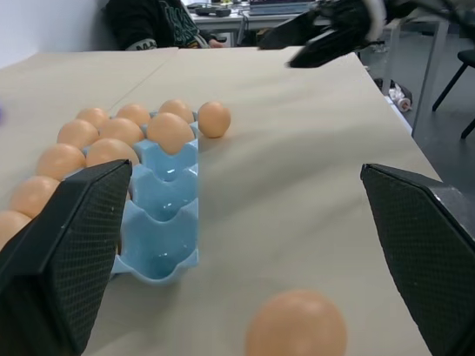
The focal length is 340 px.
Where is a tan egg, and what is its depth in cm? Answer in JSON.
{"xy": [298, 325], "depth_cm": 15.0}
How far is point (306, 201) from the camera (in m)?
0.276
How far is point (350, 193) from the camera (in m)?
0.281
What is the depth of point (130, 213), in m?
0.216
